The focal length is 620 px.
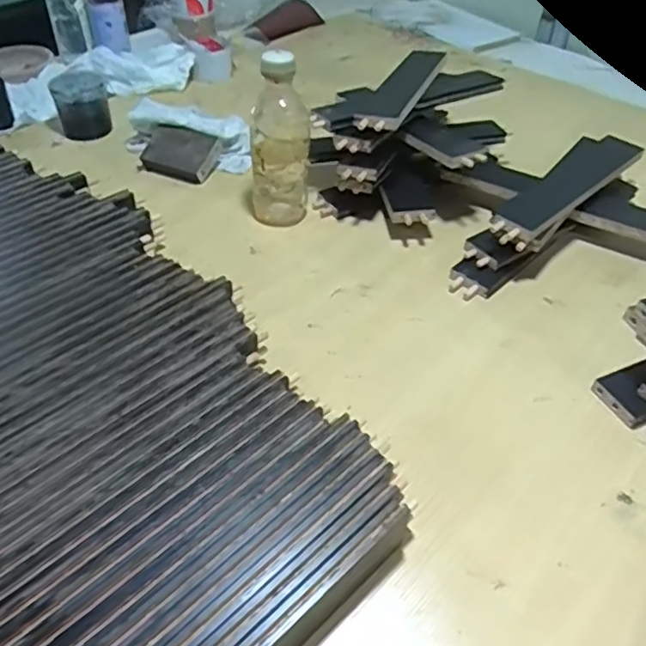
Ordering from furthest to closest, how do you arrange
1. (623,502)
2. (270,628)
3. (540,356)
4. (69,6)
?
(69,6) → (540,356) → (623,502) → (270,628)

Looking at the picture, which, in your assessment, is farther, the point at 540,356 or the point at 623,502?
the point at 540,356

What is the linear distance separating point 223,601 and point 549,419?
0.357 meters

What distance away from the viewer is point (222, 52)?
1.157 m

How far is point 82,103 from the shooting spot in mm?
951

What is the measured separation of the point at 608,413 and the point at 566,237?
300mm

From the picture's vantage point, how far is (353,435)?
0.519 metres

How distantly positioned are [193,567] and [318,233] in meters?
0.500

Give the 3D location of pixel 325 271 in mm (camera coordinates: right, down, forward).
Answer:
(3, -63, 771)

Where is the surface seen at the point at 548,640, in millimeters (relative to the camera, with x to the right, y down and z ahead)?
(166, 234, 457)

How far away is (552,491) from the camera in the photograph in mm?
550

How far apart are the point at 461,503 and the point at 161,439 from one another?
0.261 meters

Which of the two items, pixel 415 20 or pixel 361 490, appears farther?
pixel 415 20

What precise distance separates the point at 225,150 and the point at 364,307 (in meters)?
0.372

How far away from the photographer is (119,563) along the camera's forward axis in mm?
435

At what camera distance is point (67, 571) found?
1.410ft

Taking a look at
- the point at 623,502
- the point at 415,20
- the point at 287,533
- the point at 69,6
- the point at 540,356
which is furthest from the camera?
the point at 415,20

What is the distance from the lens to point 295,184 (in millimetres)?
793

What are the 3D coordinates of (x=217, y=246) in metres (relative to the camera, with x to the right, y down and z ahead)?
(-0.134, -0.098, 0.789)

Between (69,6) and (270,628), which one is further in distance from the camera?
(69,6)

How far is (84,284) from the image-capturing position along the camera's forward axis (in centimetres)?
64.9

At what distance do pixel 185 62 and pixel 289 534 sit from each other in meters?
0.932

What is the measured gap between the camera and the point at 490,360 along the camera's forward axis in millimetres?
668
